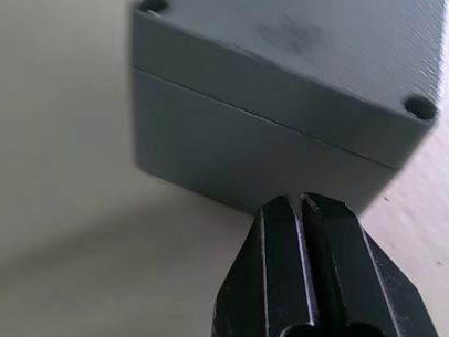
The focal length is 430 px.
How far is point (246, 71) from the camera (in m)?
0.093
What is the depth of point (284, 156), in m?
0.106
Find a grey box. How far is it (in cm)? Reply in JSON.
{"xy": [286, 64], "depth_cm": 9.1}
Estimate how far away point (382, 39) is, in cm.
10.4
